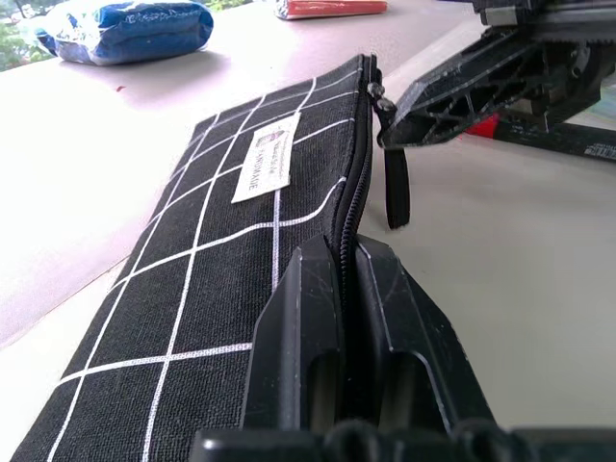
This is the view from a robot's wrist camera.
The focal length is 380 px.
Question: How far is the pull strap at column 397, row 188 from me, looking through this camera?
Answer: 17.8 centimetres.

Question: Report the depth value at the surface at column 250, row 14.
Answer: 60.1 centimetres.

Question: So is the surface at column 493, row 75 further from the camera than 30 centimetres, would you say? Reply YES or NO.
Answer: NO.

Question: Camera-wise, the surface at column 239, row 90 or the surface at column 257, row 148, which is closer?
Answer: The surface at column 257, row 148.

